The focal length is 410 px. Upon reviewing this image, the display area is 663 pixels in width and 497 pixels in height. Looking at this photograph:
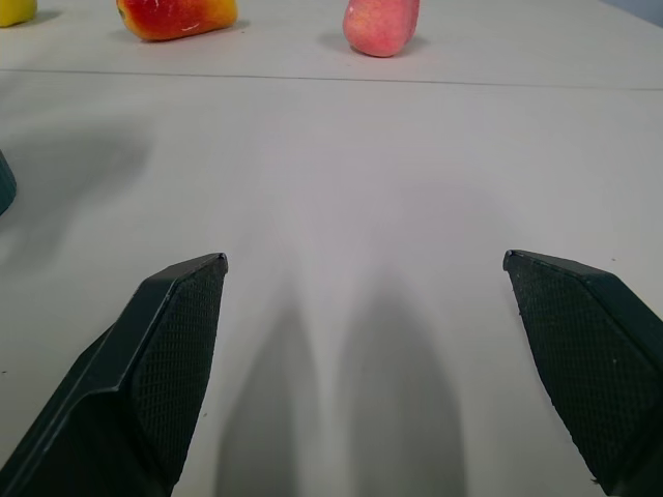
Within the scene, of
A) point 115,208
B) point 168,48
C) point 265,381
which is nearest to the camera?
point 265,381

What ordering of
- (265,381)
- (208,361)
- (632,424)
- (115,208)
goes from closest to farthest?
(632,424) < (208,361) < (265,381) < (115,208)

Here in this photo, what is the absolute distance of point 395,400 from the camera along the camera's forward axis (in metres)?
0.115

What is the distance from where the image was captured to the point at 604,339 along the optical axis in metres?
0.066

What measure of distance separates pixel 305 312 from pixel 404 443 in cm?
5.0

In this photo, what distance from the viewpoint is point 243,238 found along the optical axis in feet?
0.516

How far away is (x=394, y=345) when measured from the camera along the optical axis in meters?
0.128

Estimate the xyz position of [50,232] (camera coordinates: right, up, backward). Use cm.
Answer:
(-11.2, 0.6, -16.4)

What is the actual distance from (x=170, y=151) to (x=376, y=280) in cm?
13.0

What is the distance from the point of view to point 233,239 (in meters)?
0.157

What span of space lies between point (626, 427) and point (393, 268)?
9.2 centimetres

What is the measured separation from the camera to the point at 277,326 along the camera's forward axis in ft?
0.431

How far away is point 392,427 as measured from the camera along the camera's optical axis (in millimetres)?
109

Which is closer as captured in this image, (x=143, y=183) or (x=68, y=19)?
(x=143, y=183)

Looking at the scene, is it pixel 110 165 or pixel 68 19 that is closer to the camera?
pixel 110 165

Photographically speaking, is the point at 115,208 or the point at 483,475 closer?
the point at 483,475

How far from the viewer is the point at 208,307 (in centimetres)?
8.7

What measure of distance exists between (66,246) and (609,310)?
17.6 cm

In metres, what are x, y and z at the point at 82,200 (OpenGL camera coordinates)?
(-0.107, 0.021, -0.178)

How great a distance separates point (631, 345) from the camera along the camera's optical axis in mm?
62

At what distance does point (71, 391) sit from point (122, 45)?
36.1 centimetres

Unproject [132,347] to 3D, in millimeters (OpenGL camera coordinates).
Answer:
(-29, -15, -61)

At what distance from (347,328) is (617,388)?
0.078 m
